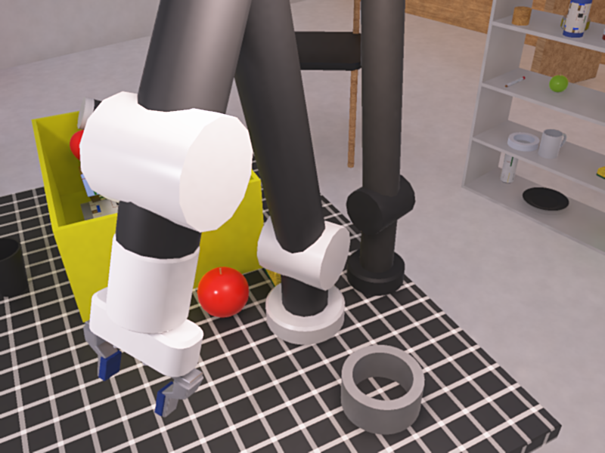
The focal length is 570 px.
If you stretched a string from pixel (484, 232) straight to pixel (364, 272), how long would it be? A rough figure will do. Write numbers in words.
Answer:
One thousand two hundred ninety millimetres.
If I'm looking through this camera, how far away is pixel (539, 291)? A rough figure will do. Write numbers in words.
Answer:
One thousand seven hundred ninety millimetres.
Is it more than 520 millimetres from the camera to pixel (22, 229)?
Answer:
Yes.
Could you work out the distance between pixel (344, 255) and pixel (539, 291)? A rough figure will do. Write numbers in words.
Answer:
One thousand two hundred twenty-four millimetres.
By how much does the camera's distance to pixel (484, 232) exceed its distance to pixel (364, 272)? A rough figure will do. Write numbers in words.
Answer:
One thousand one hundred sixty-one millimetres.
